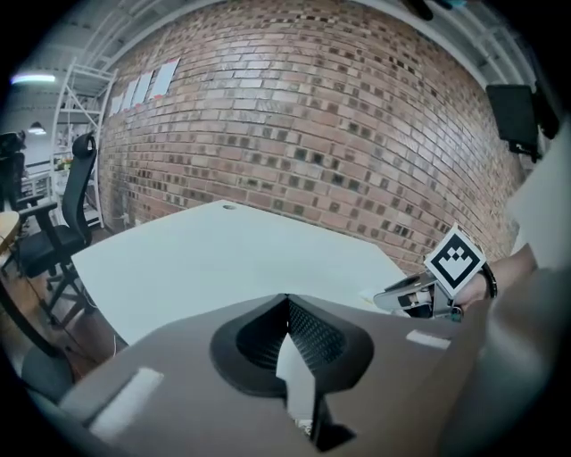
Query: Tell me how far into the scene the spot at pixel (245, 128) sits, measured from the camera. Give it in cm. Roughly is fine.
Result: 52 cm
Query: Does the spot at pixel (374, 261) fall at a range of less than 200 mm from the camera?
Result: Nope
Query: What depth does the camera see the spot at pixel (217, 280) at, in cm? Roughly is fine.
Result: 19 cm
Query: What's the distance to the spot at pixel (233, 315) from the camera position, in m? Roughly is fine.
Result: 0.07 m
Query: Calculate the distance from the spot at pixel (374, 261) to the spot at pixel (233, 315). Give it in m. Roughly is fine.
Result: 0.48 m
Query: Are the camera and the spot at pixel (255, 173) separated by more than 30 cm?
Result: Yep
